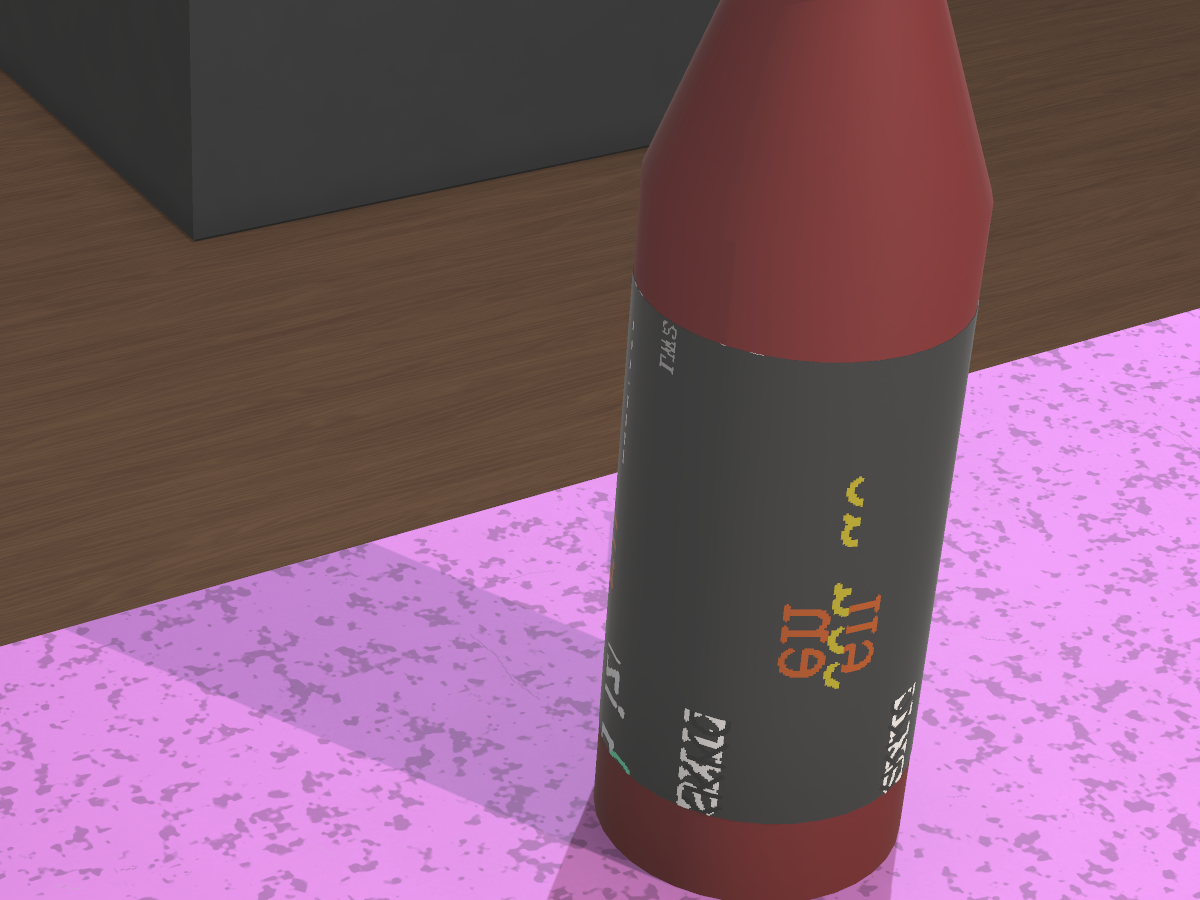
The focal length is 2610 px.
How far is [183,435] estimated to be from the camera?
2.018m

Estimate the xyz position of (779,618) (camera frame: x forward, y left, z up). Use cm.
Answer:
(36.3, -2.5, -2.3)

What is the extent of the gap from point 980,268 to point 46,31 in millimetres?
2244

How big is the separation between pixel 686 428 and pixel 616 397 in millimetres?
1759

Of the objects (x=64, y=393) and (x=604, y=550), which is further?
(x=64, y=393)

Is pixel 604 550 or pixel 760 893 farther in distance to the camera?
pixel 604 550

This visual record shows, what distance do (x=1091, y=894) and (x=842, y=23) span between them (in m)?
0.144

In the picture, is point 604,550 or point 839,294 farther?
point 604,550

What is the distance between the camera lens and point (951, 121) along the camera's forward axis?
340mm

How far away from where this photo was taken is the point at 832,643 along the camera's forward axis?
0.366 m

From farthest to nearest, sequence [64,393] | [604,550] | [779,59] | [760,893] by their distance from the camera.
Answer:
[64,393] > [604,550] > [760,893] > [779,59]

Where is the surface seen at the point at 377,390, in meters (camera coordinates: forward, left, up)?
(2.099, 0.179, 0.048)

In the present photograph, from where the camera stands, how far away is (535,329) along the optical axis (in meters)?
2.208

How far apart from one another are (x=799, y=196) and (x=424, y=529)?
0.158 m

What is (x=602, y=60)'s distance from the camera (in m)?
2.471

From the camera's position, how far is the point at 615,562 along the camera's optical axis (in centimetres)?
38.1

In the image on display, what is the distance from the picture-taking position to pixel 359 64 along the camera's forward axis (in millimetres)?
2320

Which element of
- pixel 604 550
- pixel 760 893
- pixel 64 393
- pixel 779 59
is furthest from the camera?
pixel 64 393

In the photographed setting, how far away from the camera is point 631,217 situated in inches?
95.02

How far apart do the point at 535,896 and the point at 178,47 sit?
75.87 inches

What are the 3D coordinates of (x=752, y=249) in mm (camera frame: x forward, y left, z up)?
(337, -20, 26)

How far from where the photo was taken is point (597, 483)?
1.612 feet
